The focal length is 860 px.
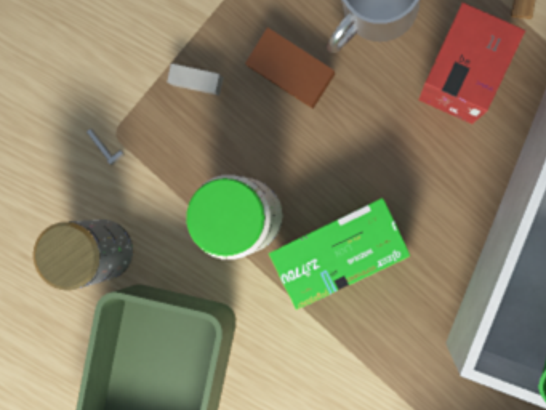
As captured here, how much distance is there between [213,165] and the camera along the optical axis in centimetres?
93.1

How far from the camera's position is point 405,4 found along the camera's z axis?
90.1 cm

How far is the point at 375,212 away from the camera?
0.839 metres

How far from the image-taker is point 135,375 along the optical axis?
3.082 ft

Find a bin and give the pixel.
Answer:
[151,389]

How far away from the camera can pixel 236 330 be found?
3.046 ft

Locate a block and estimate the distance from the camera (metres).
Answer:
[290, 68], 0.895 metres

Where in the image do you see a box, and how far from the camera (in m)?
(340, 253), 0.843 m

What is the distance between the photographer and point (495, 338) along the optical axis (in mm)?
891

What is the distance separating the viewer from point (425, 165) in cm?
90.3

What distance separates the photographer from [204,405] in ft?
2.769
